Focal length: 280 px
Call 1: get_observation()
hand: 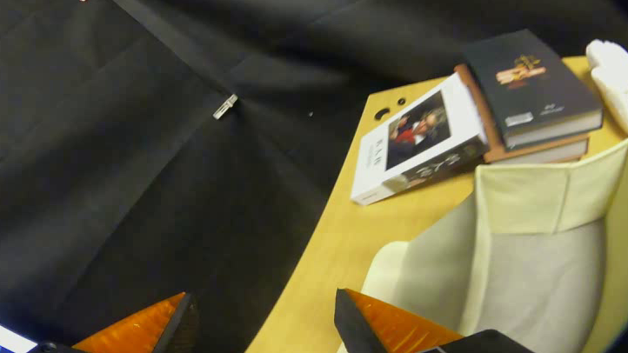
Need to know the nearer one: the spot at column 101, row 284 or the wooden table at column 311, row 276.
The wooden table at column 311, row 276
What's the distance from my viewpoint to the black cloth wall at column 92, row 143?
Approximately 63 cm
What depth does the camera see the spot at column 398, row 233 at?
Approximately 47 cm
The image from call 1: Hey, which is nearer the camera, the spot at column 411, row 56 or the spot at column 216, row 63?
The spot at column 411, row 56
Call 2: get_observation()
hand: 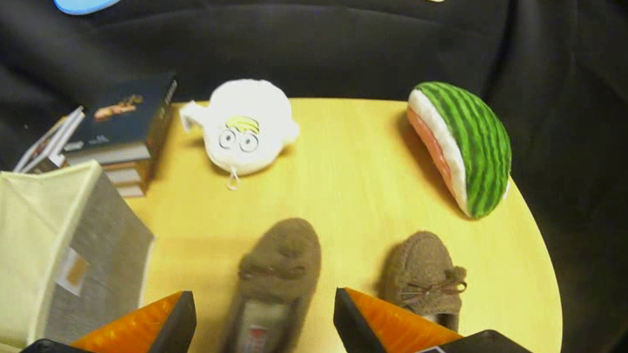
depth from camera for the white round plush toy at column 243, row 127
Approximately 42 cm
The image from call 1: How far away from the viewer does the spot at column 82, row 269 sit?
Approximately 57 cm
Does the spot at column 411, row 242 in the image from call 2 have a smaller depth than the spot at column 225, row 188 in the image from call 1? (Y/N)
Y
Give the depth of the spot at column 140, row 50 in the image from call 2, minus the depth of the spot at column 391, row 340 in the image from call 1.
51 cm
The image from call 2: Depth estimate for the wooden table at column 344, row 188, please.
Approximately 45 cm
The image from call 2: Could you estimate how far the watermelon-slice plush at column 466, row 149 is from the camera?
Approximately 37 cm
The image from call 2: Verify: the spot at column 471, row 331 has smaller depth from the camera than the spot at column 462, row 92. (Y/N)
Y
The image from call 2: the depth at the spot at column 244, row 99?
Approximately 45 cm
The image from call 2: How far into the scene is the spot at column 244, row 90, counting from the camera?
Approximately 46 cm
